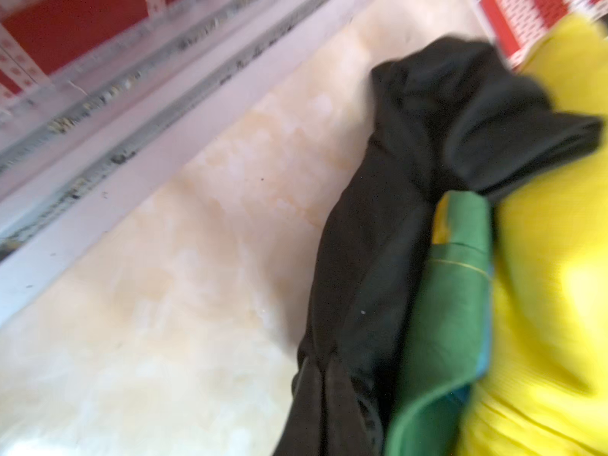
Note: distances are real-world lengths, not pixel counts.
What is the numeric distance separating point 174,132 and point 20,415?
4.90 inches

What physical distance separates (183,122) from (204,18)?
3.74 inches

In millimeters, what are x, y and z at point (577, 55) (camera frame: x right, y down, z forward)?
(151, -89, 129)

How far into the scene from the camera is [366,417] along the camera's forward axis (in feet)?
0.326

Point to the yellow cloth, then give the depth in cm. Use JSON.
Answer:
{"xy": [569, 257], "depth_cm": 9.6}

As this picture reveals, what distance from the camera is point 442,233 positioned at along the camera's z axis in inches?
4.45

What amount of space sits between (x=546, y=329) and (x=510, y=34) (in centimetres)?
32.4

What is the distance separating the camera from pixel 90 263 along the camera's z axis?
11.5cm

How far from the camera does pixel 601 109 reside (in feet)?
0.369

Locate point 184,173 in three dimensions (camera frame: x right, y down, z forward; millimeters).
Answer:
(-58, -25, 131)

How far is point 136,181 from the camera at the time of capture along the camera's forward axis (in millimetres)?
135

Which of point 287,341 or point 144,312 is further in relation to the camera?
point 287,341

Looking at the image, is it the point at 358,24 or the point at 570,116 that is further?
the point at 358,24

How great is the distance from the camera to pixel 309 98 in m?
0.157

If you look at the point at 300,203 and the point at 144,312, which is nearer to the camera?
the point at 144,312

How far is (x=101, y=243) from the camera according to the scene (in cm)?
11.7

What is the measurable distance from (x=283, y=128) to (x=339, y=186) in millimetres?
47

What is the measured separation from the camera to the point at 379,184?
135 millimetres
